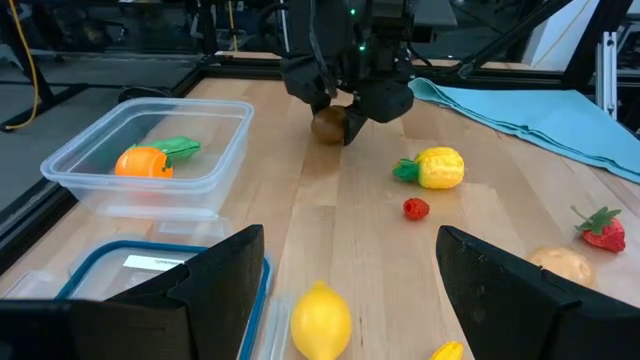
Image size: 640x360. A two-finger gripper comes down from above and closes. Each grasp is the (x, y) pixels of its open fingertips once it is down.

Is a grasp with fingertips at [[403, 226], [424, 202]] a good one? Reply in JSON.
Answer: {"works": true}

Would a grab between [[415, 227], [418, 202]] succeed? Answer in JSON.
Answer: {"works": true}

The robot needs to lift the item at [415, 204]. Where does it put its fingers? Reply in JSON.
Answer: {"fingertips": [[410, 194], [415, 236]]}

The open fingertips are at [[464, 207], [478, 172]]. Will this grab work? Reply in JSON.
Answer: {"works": false, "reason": "misses"}

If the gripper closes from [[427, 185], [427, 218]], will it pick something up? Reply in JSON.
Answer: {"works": false, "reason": "finger_hits_object"}

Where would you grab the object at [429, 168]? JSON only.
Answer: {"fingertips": [[387, 168], [464, 180]]}

